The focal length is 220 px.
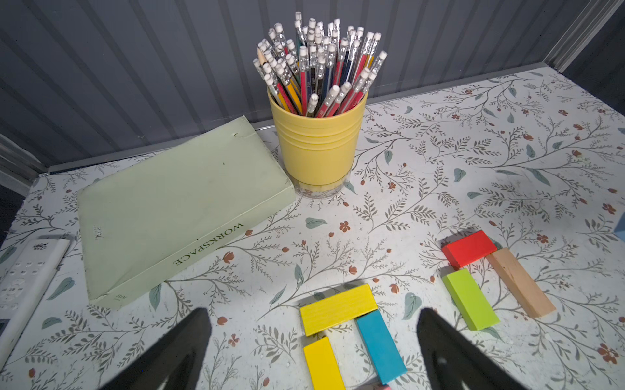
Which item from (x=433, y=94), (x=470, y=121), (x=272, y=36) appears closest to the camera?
(x=272, y=36)

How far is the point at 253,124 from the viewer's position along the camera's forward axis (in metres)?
0.463

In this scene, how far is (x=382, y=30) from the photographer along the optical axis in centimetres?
40.8

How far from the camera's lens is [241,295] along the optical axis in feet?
0.933

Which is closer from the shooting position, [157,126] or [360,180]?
[360,180]

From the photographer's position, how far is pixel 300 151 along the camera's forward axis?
0.263 meters

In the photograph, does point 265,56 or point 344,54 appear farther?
point 344,54

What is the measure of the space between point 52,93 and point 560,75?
3.288ft

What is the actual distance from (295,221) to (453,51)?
1.620ft

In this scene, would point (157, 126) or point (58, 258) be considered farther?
point (157, 126)

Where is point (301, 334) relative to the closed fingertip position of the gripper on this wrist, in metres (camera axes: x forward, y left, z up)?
(0.165, 0.013, -0.106)

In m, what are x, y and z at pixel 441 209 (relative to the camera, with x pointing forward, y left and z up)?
(0.339, -0.201, -0.023)

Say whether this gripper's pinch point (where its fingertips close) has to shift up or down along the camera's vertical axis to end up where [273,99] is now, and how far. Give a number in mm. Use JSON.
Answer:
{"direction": "up", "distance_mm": 148}

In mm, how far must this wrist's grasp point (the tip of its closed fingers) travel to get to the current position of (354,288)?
193

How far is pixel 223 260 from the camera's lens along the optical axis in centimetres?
30.8

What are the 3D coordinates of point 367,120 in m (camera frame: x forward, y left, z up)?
(0.447, -0.112, 0.140)

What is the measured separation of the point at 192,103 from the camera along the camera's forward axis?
1.381 ft

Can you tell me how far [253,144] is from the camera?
14.26 inches

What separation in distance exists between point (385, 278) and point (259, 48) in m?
0.293

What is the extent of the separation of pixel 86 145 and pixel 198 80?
0.261 m

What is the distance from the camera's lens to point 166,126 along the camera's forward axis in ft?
1.451

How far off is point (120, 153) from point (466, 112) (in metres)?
0.706

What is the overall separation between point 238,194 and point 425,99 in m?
0.431

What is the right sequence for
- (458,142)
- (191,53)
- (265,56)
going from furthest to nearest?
1. (458,142)
2. (191,53)
3. (265,56)

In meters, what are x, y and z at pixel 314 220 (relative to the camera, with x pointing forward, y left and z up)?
(0.336, -0.003, -0.038)

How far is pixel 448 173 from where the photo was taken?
14.71 inches

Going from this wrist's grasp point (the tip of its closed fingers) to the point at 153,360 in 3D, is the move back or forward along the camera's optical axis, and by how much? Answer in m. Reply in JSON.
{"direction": "back", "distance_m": 0.030}
